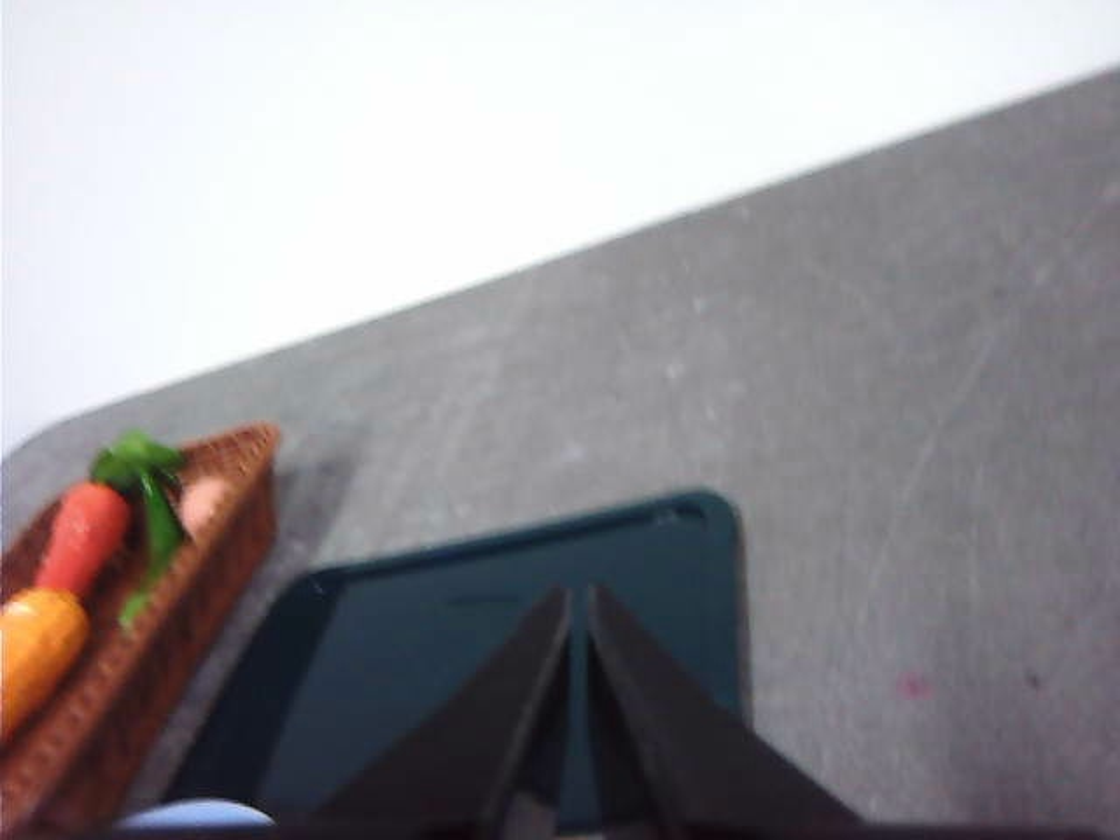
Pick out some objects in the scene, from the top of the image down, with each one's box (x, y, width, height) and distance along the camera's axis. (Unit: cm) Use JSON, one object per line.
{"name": "brown wicker basket", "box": [0, 424, 280, 412], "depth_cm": 33.3}
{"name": "green toy vegetable", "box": [91, 430, 93, 198], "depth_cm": 53.9}
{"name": "orange toy vegetable", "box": [0, 483, 130, 259], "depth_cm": 44.8}
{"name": "red toy vegetable", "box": [35, 483, 95, 115], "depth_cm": 51.7}
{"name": "dark green tray", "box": [166, 492, 576, 339], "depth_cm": 39.1}

